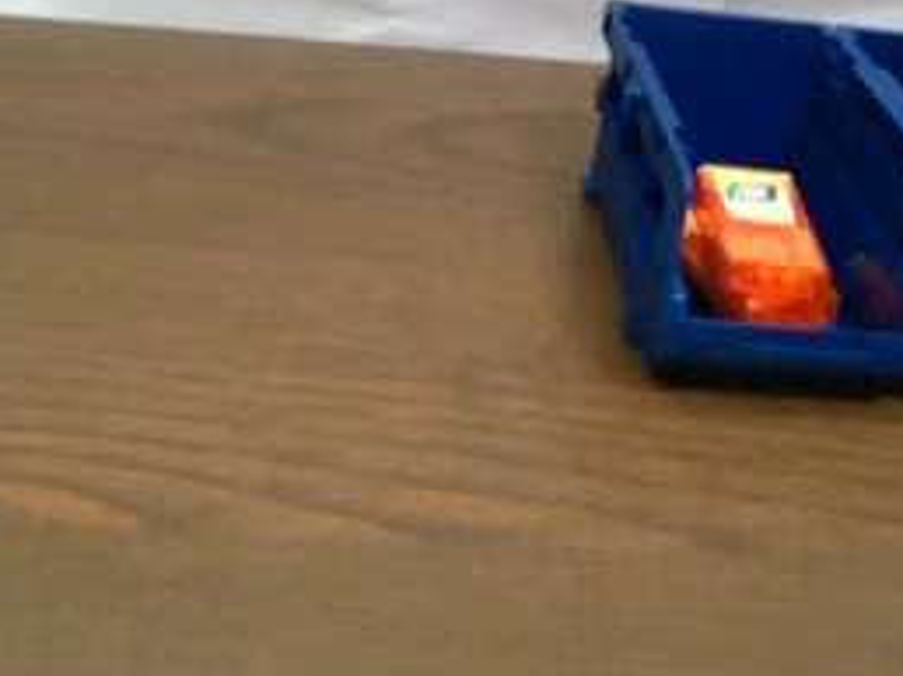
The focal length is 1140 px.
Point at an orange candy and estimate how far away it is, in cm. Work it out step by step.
Position in the image: (754, 260)
Edge pixels: (683, 237), (819, 252)
Apparent span = sqrt((819 - 683)**2 + (252 - 237)**2) = 137 px
Real span ~ 4.6 cm
Depth = focal length * real span / apparent span = 1140 * 4.6 / 137 = 38.3 cm
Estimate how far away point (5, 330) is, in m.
0.389
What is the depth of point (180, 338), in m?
0.397
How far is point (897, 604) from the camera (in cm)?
32.4
